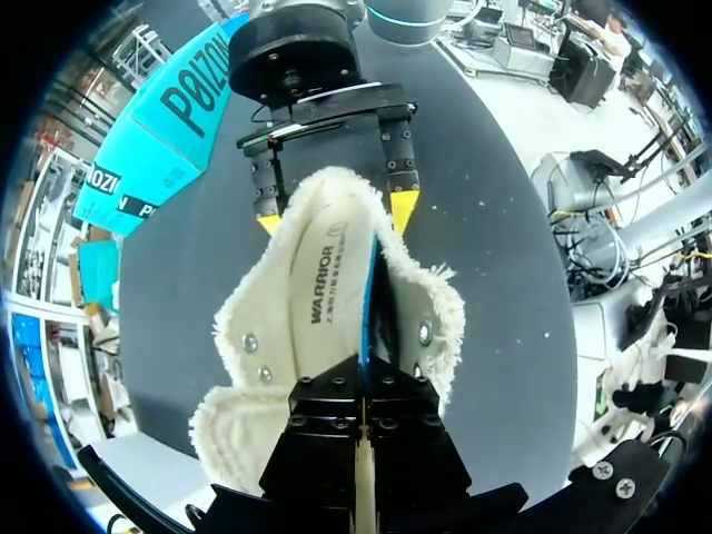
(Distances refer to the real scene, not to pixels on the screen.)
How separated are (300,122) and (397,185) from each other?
3.11 inches

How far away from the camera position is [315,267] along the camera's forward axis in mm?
142

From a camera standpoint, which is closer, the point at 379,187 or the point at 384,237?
the point at 384,237

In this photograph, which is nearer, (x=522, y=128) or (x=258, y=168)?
(x=258, y=168)

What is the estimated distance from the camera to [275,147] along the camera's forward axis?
0.15 metres

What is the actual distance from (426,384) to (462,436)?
0.12m

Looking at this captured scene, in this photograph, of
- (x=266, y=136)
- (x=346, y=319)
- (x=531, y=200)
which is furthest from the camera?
(x=531, y=200)

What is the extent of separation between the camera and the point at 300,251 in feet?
0.50

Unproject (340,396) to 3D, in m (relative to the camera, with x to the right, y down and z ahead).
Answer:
(-0.008, 0.044, 0.076)

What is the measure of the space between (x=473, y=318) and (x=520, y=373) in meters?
0.07

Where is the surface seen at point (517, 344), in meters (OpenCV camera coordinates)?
(0.124, 0.057, 0.152)

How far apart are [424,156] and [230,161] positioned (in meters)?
0.23

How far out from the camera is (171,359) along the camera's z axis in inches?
7.90

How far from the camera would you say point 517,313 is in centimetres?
15.7

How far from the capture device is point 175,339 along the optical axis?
204mm

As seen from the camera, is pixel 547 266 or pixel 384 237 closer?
pixel 384 237

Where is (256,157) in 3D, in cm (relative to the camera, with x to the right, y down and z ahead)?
(-8.0, -8.7, 14.9)

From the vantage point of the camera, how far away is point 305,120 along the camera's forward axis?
13.0 cm

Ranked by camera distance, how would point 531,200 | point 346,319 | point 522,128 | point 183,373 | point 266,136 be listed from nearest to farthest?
point 346,319
point 266,136
point 531,200
point 183,373
point 522,128

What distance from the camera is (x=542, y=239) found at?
0.535 feet

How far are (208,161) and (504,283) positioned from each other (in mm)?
373

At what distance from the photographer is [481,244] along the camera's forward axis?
0.17m

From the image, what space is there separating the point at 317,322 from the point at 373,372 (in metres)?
0.05
